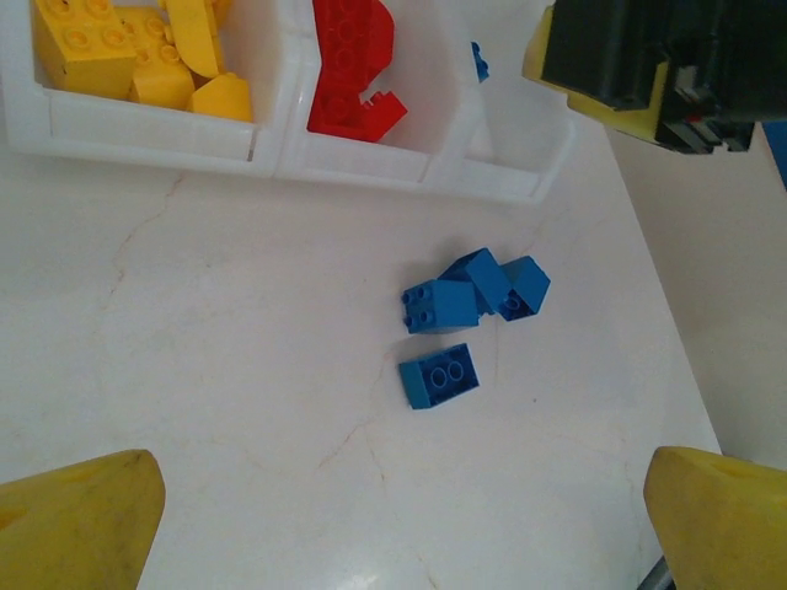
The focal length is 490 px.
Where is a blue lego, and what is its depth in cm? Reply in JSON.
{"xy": [435, 377], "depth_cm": 32.3}
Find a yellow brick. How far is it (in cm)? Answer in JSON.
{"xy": [86, 54], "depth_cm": 22.0}
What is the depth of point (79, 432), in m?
0.218
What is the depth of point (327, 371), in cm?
29.6
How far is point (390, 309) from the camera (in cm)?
33.5
